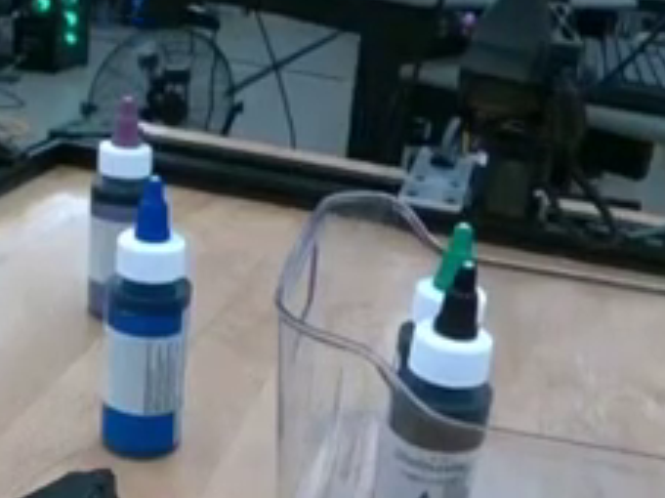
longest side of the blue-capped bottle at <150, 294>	5 inches
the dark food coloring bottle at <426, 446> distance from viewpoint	12 inches
